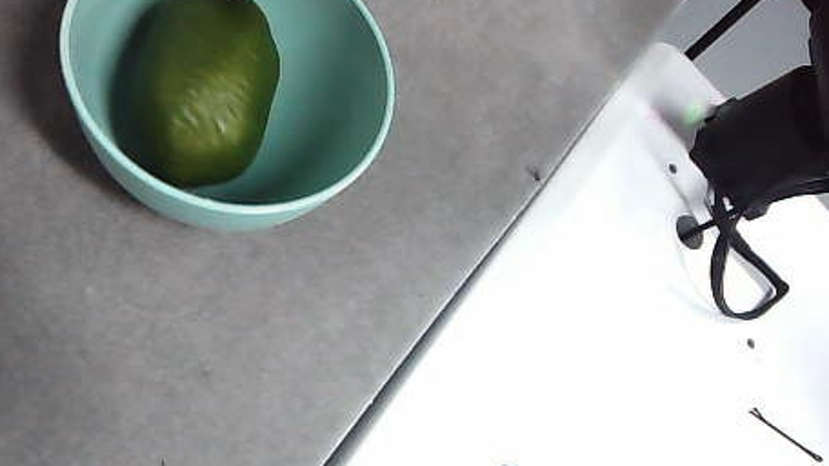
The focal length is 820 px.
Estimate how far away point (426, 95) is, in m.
0.406
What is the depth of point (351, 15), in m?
0.331
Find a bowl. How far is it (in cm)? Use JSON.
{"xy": [331, 111], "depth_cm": 34.0}
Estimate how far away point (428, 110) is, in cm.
40.3
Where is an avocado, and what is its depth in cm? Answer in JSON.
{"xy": [202, 71], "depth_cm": 29.7}
